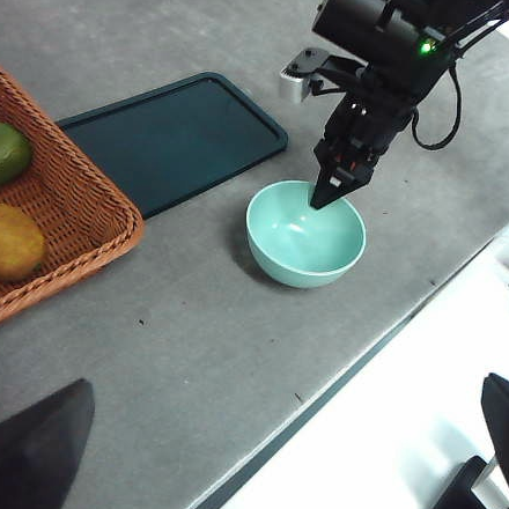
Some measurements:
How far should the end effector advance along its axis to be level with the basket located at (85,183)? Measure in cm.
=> 37.7
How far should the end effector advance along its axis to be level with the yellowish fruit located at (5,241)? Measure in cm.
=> 30.6
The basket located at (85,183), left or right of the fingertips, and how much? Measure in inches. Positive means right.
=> -7.5
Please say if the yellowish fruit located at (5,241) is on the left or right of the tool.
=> left
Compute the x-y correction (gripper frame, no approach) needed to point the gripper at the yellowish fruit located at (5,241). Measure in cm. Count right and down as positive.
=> -23.4, 6.2
